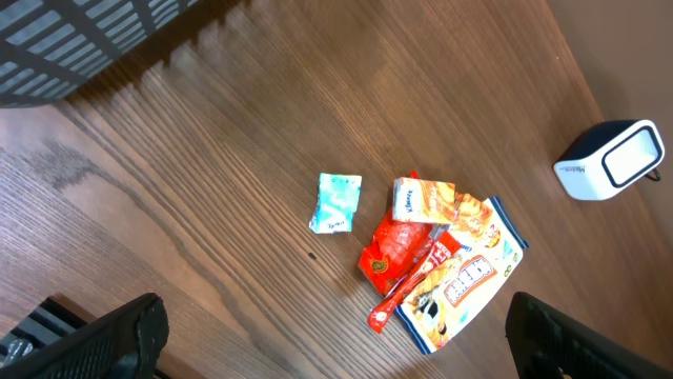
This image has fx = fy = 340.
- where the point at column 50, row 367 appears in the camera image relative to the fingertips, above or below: Below.
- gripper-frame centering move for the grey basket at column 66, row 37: 16.5 cm left / 6.5 cm up.
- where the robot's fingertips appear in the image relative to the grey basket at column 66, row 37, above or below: Below.
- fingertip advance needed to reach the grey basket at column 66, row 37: 15.6 cm.
